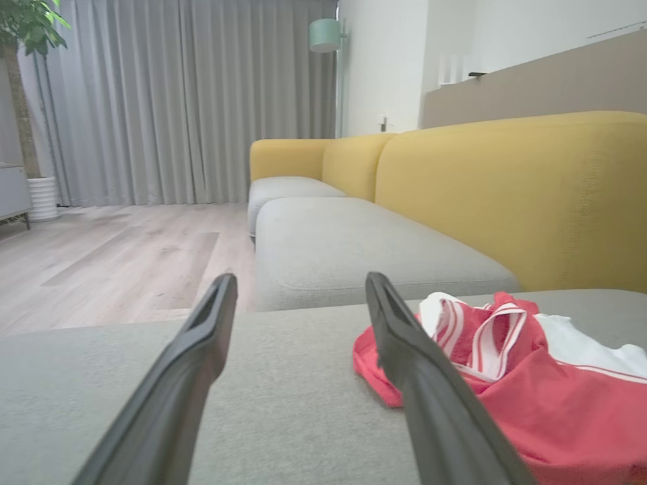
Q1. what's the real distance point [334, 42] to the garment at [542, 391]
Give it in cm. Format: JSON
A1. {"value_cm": 324.1}

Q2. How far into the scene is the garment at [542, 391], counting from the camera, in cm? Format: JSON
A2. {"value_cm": 23.9}

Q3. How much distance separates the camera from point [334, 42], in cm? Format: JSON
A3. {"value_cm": 290.5}

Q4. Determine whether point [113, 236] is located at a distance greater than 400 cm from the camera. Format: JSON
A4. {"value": false}

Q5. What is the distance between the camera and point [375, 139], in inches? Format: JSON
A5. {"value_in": 70.1}

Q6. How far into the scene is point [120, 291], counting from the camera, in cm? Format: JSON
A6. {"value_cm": 133.0}

